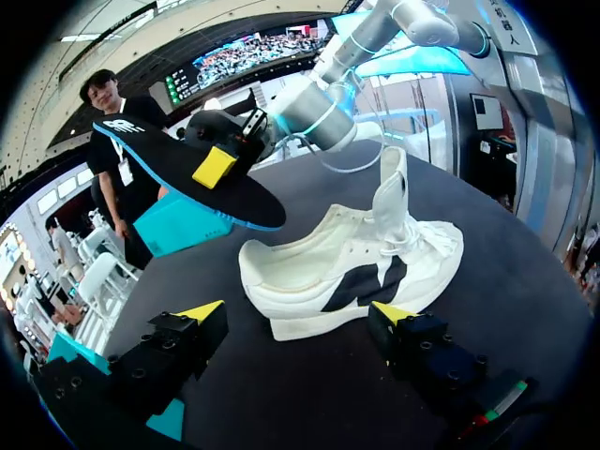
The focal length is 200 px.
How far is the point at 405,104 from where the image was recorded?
9.442 ft

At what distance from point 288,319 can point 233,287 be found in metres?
0.16

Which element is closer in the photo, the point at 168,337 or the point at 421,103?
the point at 168,337

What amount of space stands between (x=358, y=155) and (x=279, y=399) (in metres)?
0.82

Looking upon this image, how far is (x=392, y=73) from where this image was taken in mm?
1081

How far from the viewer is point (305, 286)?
0.18 m

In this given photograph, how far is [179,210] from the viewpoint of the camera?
44.6cm

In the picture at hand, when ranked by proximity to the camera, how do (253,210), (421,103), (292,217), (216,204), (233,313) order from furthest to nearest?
1. (421,103)
2. (292,217)
3. (233,313)
4. (253,210)
5. (216,204)

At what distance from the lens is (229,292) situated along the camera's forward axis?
12.52 inches

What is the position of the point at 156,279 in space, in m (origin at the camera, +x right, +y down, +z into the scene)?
(-0.379, 0.134, 0.419)

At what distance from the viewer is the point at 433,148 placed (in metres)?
1.56

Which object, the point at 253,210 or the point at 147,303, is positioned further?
the point at 147,303

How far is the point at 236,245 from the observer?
0.44 m

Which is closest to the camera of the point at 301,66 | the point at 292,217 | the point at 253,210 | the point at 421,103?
the point at 253,210

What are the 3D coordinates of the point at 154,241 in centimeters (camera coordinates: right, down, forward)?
(-43.8, 3.6, 48.8)

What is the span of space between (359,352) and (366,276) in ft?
0.30

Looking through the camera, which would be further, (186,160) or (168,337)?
(186,160)

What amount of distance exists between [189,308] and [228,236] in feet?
0.74

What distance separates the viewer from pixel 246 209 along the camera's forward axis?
0.17m

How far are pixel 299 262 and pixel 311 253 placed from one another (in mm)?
19

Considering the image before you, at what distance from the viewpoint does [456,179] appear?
39.6cm

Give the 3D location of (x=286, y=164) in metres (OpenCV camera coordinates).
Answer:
(-0.057, -0.316, 0.929)

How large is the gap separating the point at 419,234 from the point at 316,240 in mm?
119
